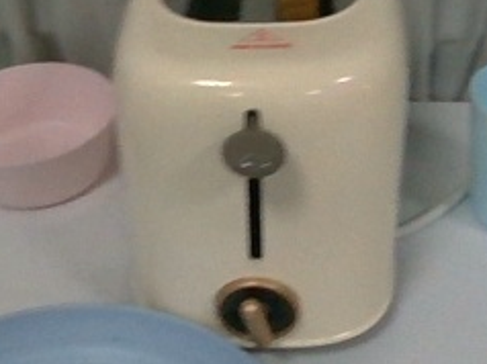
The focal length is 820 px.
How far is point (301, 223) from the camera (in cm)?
34.8
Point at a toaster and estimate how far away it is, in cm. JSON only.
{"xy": [260, 123], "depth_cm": 32.2}
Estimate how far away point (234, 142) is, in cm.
31.5
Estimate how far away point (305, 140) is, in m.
0.325
